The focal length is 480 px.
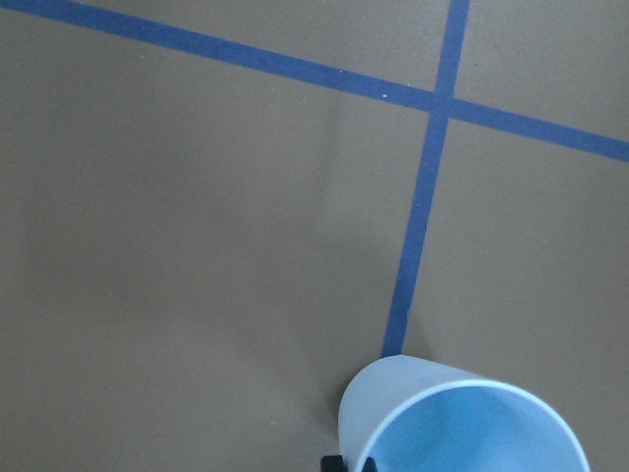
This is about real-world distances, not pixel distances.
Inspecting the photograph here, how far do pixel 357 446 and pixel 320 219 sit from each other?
0.335ft

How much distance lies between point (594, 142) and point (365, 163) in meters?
0.12

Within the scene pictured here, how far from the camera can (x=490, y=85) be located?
0.778ft

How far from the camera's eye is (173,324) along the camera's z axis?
0.21 meters

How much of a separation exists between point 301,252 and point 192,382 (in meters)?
0.08

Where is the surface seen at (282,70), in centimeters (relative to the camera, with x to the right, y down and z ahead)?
(-3.4, -7.6, 22.2)

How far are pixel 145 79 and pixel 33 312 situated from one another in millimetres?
112

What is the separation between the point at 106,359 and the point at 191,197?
0.08m

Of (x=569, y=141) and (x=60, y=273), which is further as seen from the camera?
(x=569, y=141)

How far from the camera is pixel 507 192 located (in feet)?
0.78

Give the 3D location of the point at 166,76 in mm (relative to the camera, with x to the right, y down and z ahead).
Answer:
(-85, -71, 214)

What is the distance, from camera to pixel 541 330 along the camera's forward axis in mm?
242

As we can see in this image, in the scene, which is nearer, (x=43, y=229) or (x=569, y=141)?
(x=43, y=229)

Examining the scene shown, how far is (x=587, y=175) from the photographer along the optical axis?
24.5cm

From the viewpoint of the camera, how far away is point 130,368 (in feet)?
0.70

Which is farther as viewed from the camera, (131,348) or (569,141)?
(569,141)

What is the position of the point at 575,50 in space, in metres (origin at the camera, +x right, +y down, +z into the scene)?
(0.111, -0.094, 0.244)

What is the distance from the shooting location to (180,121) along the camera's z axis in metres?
0.21

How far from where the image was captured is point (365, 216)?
22.8 cm

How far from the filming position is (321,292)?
0.738 ft

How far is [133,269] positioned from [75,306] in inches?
1.13
